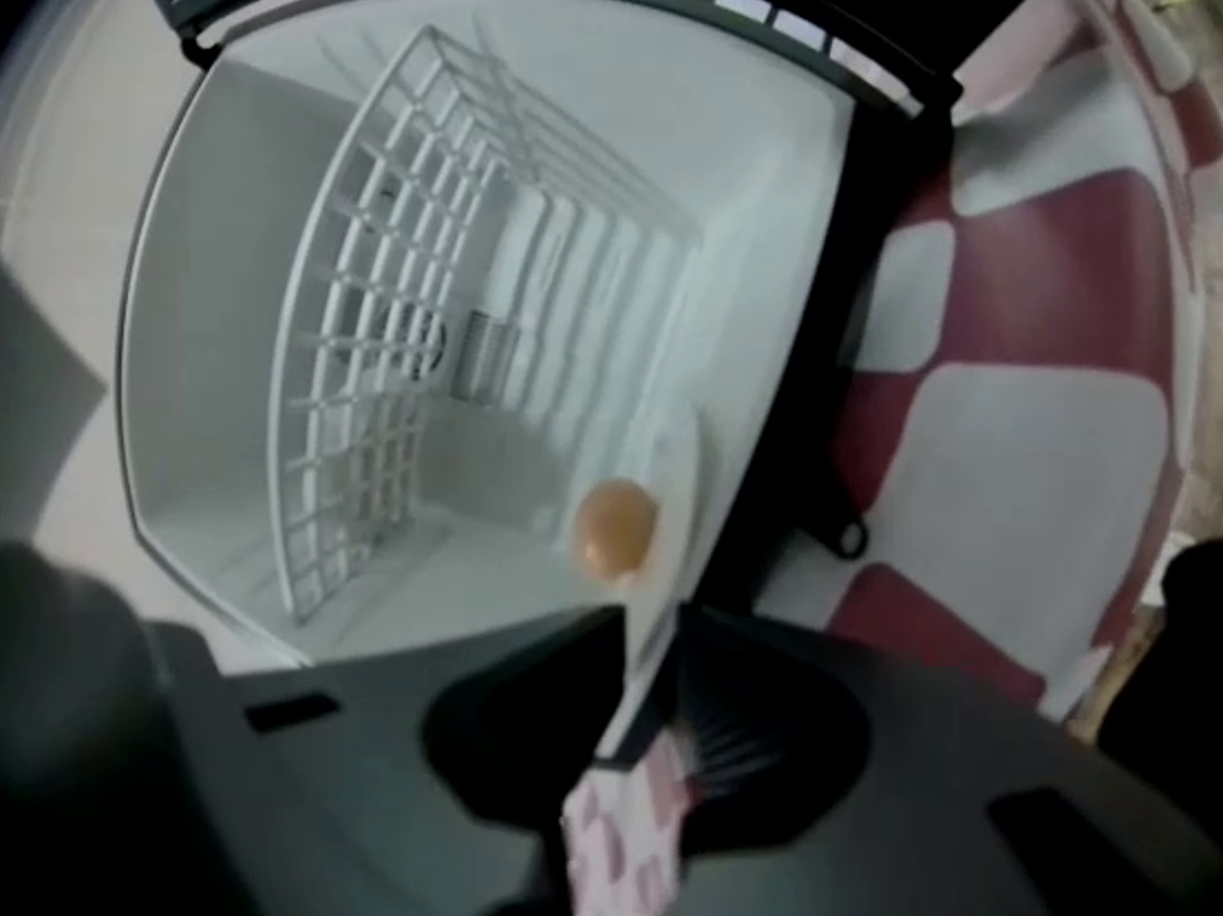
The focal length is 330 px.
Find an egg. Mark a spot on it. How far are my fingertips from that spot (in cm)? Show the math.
Where the fingertips would meet: at (628, 602), depth ≈ 10.7 cm
Egg: at (617, 524), depth ≈ 15.7 cm
Ahead = object depth − fingertip depth = 15.7 − 10.7 = 5.0 cm
Right of the fingertips ≈ -0.9 cm
Down from the fingertips ≈ -1.6 cm
Straight-line distance = √(ahead² + right² + down²) = √(5.0² + (-0.9)² + (-1.6)²) = 5.3 cm
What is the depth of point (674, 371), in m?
0.270
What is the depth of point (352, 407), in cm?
16.7
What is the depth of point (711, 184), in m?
0.196
